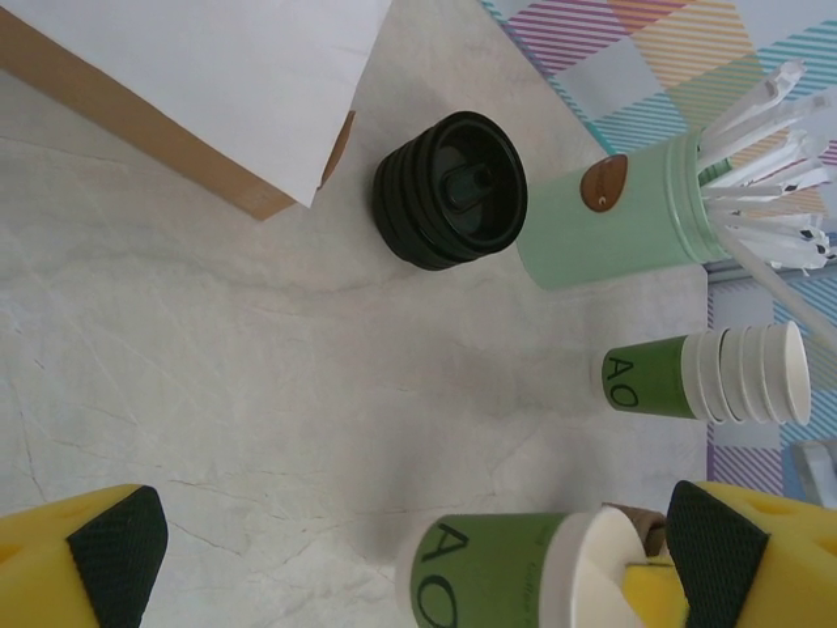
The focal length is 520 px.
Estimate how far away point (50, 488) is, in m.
0.213
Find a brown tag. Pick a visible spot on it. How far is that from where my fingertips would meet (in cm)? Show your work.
Where the fingertips would meet: pixel (415, 510), depth ≈ 9.3 cm
Brown tag: pixel (603, 182), depth ≈ 41.3 cm
Ahead = object depth - fingertip depth = 41.3 - 9.3 = 32.0 cm
Right of the fingertips ≈ 15.5 cm
Down from the fingertips ≈ -14.3 cm
Total distance = sqrt(ahead^2 + right^2 + down^2) = sqrt(32.0^2 + 15.5^2 + (-14.3)^2) = 38.3 cm
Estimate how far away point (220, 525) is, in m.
0.259
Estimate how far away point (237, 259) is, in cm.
28.3
